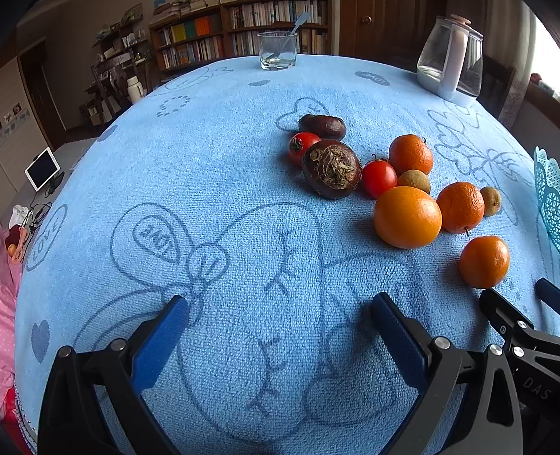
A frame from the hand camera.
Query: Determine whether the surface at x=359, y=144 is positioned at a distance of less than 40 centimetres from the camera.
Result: yes
